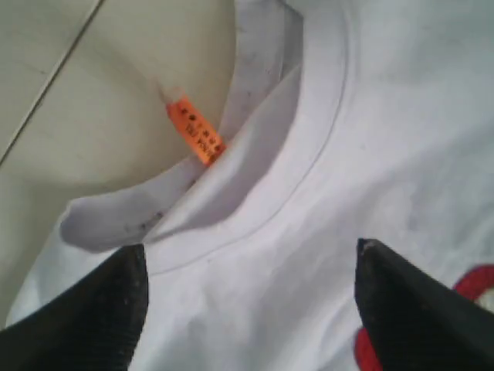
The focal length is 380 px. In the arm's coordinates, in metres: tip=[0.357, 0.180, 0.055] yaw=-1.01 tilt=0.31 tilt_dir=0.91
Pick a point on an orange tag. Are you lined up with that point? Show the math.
Orange tag: pixel (195, 132)
Going straight down, the gripper lands at: (264, 223)
Gap right in the picture: about -0.032 m
Gap up in the picture: about 0.045 m
Picture right, in the arm's axes = (cos(yaw), sin(yaw)) = (cos(-1.01), sin(-1.01)) = (0.532, -0.847)
Picture up, in the arm's axes = (-sin(yaw), cos(yaw)) = (0.847, 0.532)
Move = gap right * picture right + gap up * picture up = -0.032 * (0.532, -0.847) + 0.045 * (0.847, 0.532) = (0.021, 0.051) m
Target = tip + move = (0.357, 0.180) + (0.021, 0.051) = (0.378, 0.231) m
Length of the move = sqrt(0.021^2 + 0.051^2) = 0.055 m
Lined up (within 0.02 m)? 0.055 >= 0.02, so no
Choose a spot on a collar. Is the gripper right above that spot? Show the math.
Collar: pixel (324, 116)
Going straight down, the gripper lands at: (264, 223)
Gap right in the picture: about 0.030 m
Gap up in the picture: about 0.053 m
Picture right, in the arm's axes = (cos(yaw), sin(yaw)) = (cos(-1.01), sin(-1.01)) = (0.532, -0.847)
Picture up, in the arm's axes = (-sin(yaw), cos(yaw)) = (0.847, 0.532)
Move = gap right * picture right + gap up * picture up = 0.030 * (0.532, -0.847) + 0.053 * (0.847, 0.532) = (0.061, 0.003) m
Target = tip + move = (0.357, 0.180) + (0.061, 0.003) = (0.418, 0.183) m
Length of the move = sqrt(0.061^2 + 0.003^2) = 0.061 m
Lined up (within 0.02 m)? 0.061 >= 0.02, so no
